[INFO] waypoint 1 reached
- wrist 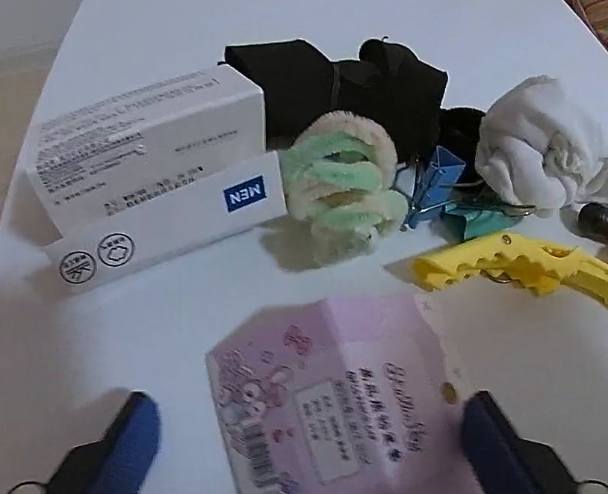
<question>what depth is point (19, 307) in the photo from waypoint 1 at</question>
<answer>12.8 cm</answer>
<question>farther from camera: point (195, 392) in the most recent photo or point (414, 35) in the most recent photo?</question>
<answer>Point (414, 35) in the most recent photo</answer>
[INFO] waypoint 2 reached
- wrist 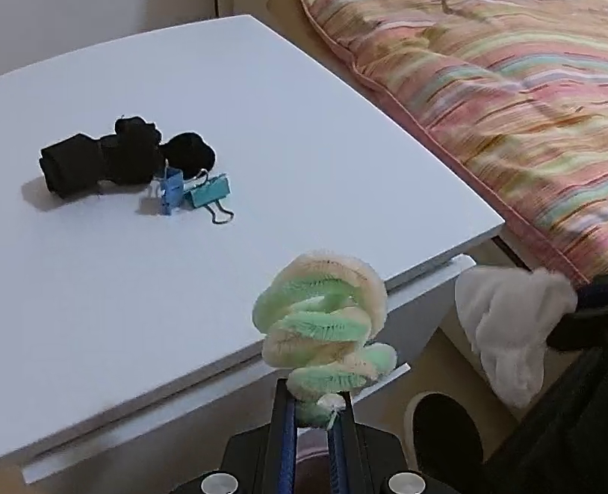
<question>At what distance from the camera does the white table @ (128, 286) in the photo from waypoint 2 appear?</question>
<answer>23.2 cm</answer>
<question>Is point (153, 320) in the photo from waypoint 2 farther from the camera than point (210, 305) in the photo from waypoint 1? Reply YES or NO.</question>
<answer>YES</answer>
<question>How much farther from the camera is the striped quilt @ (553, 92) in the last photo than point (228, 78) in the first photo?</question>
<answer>44.7 cm</answer>
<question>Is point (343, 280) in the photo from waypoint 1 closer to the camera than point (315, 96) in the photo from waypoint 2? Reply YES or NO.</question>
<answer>YES</answer>
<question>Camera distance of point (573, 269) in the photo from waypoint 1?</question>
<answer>14.0 cm</answer>
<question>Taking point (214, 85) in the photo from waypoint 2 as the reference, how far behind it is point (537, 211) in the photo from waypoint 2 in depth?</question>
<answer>9.2 cm</answer>
